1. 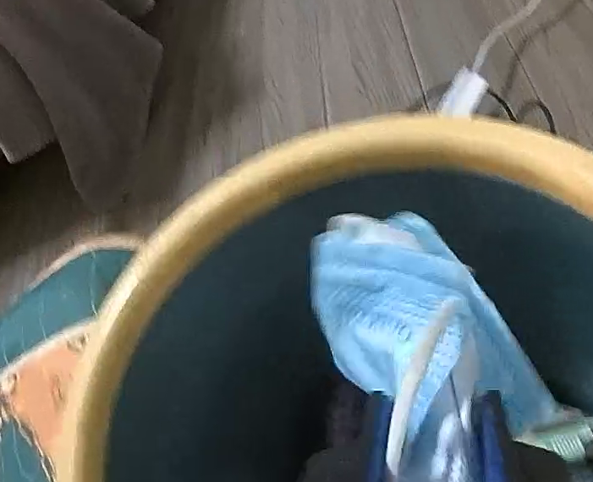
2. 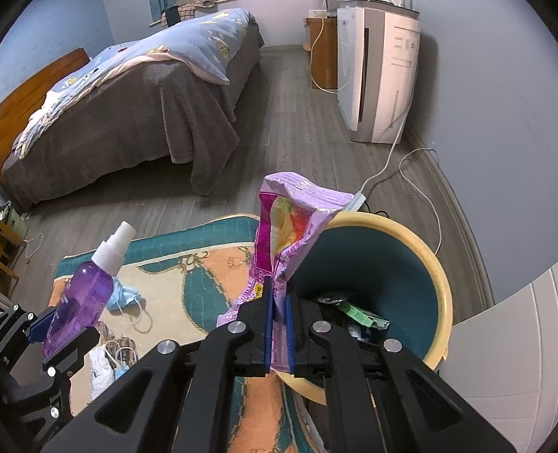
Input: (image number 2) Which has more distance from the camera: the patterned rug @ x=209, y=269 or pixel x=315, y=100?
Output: pixel x=315, y=100
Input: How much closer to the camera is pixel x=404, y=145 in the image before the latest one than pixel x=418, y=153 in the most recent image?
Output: 54.7 centimeters
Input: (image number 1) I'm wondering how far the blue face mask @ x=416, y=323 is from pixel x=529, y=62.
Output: about 52.4 centimeters
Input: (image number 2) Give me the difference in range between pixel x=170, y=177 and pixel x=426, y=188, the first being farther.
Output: about 16.6 centimeters
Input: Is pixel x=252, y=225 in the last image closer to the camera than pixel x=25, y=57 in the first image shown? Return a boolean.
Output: true
